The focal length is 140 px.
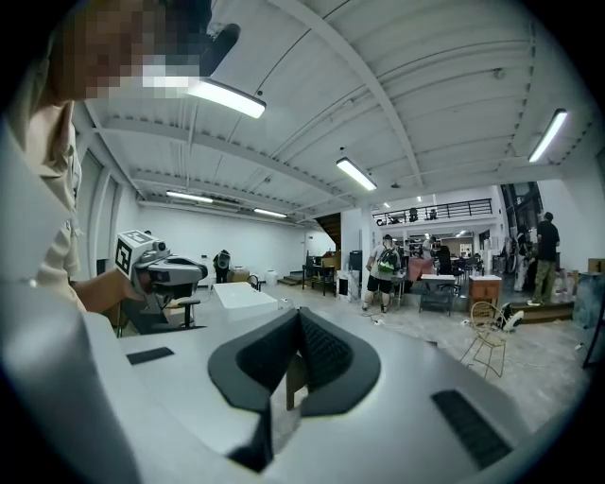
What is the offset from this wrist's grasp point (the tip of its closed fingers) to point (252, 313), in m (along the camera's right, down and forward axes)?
(-0.693, 0.949, 1.700)

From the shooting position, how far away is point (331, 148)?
6.816ft

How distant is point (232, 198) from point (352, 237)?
13.944 feet

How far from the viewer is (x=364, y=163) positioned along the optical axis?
7.792 feet

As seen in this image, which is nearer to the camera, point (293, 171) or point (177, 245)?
point (293, 171)

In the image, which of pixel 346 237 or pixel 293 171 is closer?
pixel 293 171

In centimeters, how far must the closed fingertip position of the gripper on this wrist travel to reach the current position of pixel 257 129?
231.8

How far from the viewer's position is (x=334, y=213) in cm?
482.9

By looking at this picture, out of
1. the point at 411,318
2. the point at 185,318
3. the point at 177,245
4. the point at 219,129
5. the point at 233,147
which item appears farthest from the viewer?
the point at 177,245

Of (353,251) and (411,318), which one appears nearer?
(411,318)

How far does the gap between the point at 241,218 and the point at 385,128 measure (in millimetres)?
5193

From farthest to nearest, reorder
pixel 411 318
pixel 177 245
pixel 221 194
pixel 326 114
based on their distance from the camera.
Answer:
pixel 177 245 > pixel 221 194 > pixel 411 318 > pixel 326 114

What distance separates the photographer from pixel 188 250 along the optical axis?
4.055 m

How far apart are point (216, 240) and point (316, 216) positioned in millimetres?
3770

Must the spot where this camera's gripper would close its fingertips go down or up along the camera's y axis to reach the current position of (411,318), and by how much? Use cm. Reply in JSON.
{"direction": "down", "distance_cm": 147.8}

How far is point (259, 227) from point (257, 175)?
2947mm

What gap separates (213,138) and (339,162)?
76.59 inches

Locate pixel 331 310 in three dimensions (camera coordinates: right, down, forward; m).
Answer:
(0.646, 1.611, 3.106)

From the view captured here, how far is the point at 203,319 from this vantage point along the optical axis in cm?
227.0

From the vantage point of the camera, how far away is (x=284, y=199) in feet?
14.765

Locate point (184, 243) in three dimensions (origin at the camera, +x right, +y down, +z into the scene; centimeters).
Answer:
(-395.5, 7.8, 399.4)

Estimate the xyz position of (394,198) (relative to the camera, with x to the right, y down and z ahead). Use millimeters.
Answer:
(2337, -1105, 3242)

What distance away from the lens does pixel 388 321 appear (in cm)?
224.3

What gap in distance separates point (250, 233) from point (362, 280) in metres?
4.321

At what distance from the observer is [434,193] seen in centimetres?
252.8

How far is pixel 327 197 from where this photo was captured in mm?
4047

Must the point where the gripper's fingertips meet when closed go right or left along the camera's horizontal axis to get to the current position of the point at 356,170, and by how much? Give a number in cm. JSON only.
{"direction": "right", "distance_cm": 86.0}
